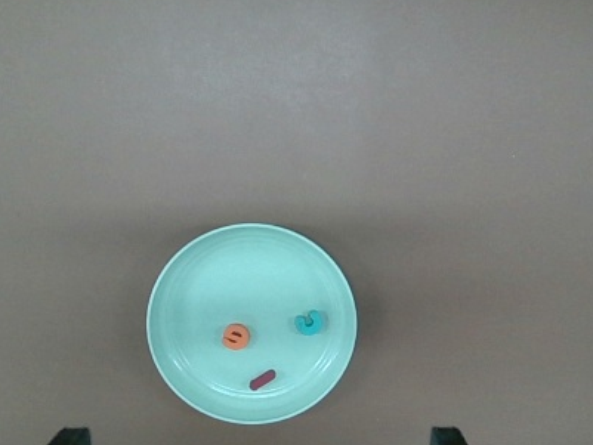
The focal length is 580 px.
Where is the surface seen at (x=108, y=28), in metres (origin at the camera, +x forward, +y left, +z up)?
(0.516, 0.170, 0.175)

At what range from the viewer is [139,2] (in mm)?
514

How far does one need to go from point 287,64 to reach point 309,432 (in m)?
0.365

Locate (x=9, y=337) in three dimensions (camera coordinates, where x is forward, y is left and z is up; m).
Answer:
(0.557, 0.280, -0.113)

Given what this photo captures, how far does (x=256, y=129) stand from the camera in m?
0.536

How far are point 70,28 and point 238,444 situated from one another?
0.432 metres

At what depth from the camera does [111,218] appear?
0.543m

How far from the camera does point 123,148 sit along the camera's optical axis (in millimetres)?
534

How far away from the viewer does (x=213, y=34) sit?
0.521 m

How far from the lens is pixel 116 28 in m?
0.517

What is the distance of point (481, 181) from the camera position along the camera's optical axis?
0.551 metres

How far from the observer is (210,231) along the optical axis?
54.8 cm

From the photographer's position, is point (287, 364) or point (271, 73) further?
point (287, 364)

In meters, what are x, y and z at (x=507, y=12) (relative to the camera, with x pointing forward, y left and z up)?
(0.527, -0.196, 0.194)

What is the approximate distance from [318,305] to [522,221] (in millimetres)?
216

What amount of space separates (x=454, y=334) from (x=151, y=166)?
340mm

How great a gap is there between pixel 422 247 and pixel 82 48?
1.207 feet

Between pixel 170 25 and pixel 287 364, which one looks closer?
pixel 170 25

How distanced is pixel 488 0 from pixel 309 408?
430 millimetres

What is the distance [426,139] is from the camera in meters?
0.543
